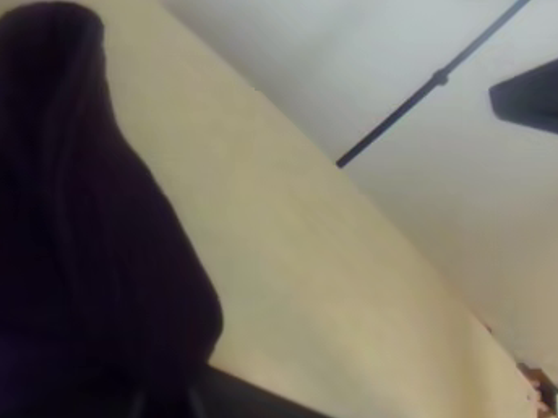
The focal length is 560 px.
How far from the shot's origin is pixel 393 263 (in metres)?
0.515

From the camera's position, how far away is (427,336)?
1.597ft

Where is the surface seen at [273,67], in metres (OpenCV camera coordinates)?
(-0.005, -0.244, 0.946)

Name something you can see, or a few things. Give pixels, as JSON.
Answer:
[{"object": "bunched dark t-shirt", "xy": [26, 250]}]

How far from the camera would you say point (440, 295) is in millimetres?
544

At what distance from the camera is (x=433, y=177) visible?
1.043 meters

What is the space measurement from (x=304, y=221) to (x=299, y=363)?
0.132 meters

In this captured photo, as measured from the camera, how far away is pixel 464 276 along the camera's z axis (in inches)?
45.96

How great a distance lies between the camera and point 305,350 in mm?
371

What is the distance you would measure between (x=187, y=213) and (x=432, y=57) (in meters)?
0.667

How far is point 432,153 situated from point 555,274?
0.410 meters

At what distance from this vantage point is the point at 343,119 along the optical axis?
3.286 feet

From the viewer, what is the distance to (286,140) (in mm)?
509

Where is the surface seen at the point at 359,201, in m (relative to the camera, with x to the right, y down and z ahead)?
(0.078, -0.007, 0.535)

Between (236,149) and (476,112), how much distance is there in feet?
2.115

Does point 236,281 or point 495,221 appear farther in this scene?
point 495,221

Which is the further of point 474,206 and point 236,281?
point 474,206

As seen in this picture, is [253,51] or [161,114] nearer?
[161,114]
